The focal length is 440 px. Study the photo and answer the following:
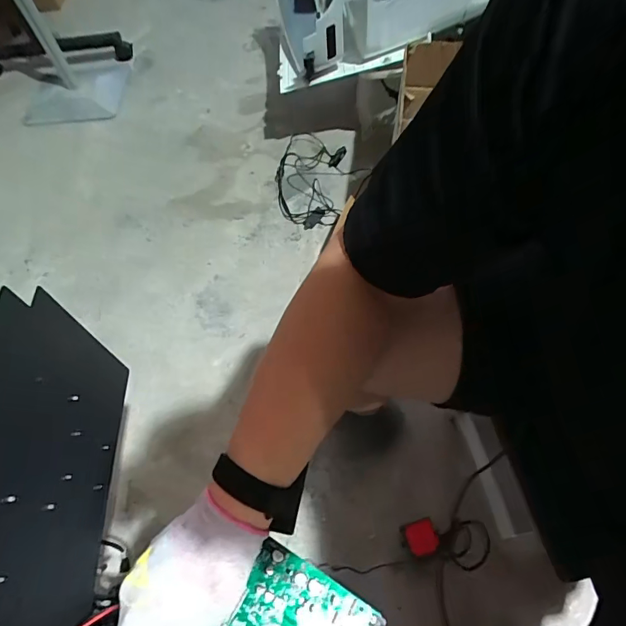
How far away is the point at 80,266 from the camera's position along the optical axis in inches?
42.70

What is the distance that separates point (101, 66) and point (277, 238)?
818 mm

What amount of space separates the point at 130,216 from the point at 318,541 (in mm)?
963

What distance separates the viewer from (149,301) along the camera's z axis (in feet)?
3.568

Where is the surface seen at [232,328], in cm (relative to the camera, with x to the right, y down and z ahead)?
(-19.7, 3.8, 107.2)

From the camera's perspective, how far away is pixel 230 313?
108.7 centimetres

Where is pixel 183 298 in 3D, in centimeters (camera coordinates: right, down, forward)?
(-32.9, -3.8, 111.2)

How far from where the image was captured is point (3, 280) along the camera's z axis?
108.8 centimetres

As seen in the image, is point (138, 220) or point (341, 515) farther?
point (138, 220)

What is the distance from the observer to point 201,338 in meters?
1.056

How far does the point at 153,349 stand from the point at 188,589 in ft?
2.511

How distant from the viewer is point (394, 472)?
903mm

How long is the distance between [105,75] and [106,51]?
68 mm

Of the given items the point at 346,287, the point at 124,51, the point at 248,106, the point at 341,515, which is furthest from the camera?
the point at 248,106

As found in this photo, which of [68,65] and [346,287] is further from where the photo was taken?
[68,65]

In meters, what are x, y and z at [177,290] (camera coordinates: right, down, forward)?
(-0.347, -0.056, 1.115)

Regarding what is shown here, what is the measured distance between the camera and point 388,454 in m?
0.919

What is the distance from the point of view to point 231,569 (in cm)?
32.1

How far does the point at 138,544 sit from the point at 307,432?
27.23 inches

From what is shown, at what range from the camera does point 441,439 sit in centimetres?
91.6

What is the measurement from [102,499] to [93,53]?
134.4 centimetres

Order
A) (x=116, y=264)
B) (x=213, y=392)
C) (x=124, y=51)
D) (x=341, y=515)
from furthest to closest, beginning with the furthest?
1. (x=124, y=51)
2. (x=116, y=264)
3. (x=213, y=392)
4. (x=341, y=515)

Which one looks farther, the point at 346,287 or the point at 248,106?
the point at 248,106
